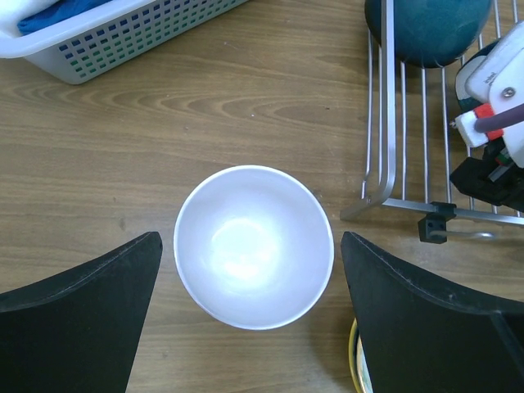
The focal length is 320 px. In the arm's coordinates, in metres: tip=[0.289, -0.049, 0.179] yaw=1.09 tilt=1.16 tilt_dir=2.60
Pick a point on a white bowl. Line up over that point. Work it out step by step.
White bowl: at (255, 250)
Where the gripper would land: (236, 266)
Error right in the image ≈ 0.017 m
Error up in the image ≈ 0.015 m
Image right, in the arm's axes = (cos(yaw), sin(yaw)) = (cos(1.09), sin(1.09)) = (0.462, 0.887)
Image up, in the arm's axes = (-sin(yaw), cos(yaw)) = (-0.887, 0.462)
Move = error right × image right + error up × image up = 0.017 × (0.462, 0.887) + 0.015 × (-0.887, 0.462) = (-0.005, 0.022) m
Target = tip + move = (0.289, -0.049) + (-0.005, 0.022) = (0.284, -0.027) m
Distance to move = √((-0.005)² + 0.022²) = 0.023 m
Lined up to begin with (within 0.02 m)? 0.023 ≥ 0.02, so no
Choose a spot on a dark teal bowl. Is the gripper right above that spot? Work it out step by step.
Dark teal bowl: at (435, 30)
Where the gripper would land: (236, 266)
Error right in the image ≈ 0.179 m
Error up in the image ≈ 0.211 m
Image right, in the arm's axes = (cos(yaw), sin(yaw)) = (cos(1.09), sin(1.09)) = (0.462, 0.887)
Image up, in the arm's axes = (-sin(yaw), cos(yaw)) = (-0.887, 0.462)
Move = error right × image right + error up × image up = 0.179 × (0.462, 0.887) + 0.211 × (-0.887, 0.462) = (-0.104, 0.256) m
Target = tip + move = (0.289, -0.049) + (-0.104, 0.256) = (0.185, 0.207) m
Distance to move = √((-0.104)² + 0.256²) = 0.276 m
Lined up (within 0.02 m)? 0.276 ≥ 0.02, so no
